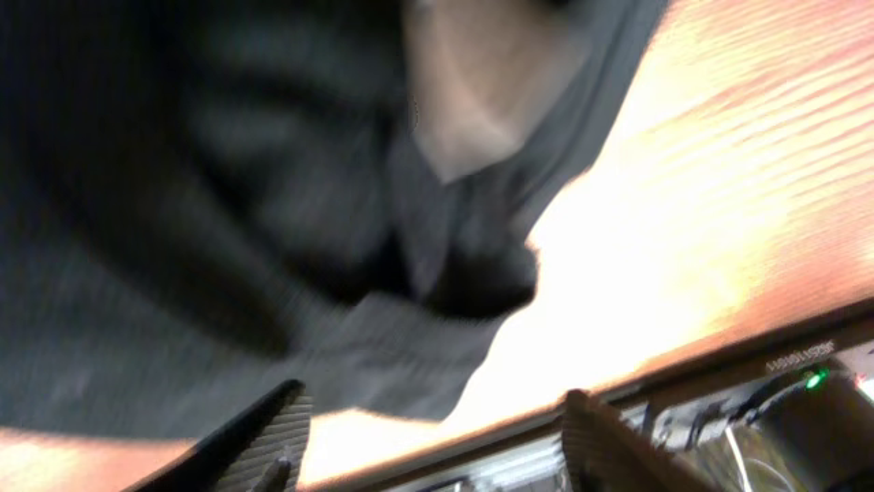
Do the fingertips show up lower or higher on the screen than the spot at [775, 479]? higher
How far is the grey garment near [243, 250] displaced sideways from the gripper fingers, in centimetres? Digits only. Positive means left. +7.0
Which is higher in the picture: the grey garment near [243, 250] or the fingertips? the grey garment near [243, 250]
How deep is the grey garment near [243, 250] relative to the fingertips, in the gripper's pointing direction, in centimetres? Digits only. 7.3
